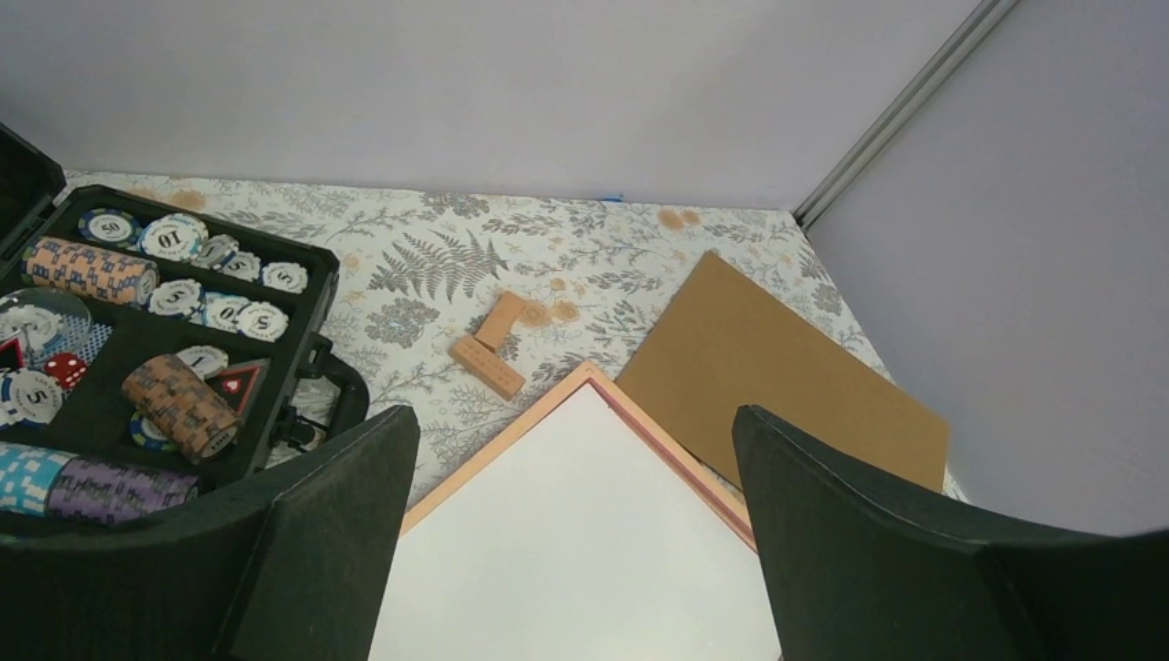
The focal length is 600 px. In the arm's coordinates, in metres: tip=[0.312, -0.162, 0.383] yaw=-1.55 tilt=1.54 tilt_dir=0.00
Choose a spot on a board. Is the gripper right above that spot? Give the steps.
Board: at (574, 557)
Where the gripper would land: (394, 657)
Error right in the picture ~ 0.136 m
Error up in the picture ~ 0.086 m
Picture right, in the arm's axes = (cos(yaw), sin(yaw)) = (cos(-1.55), sin(-1.55)) = (0.021, -1.000)
Picture up, in the arm's axes = (-sin(yaw), cos(yaw)) = (1.000, 0.021)
Move = error right * picture right + error up * picture up = 0.136 * (0.021, -1.000) + 0.086 * (1.000, 0.021) = (0.089, -0.134) m
Target = tip + move = (0.312, -0.162) + (0.089, -0.134) = (0.401, -0.296) m
Distance to move = sqrt(0.089**2 + (-0.134)**2) = 0.161 m
Lined up (within 0.02 m)? 0.161 >= 0.02, so no
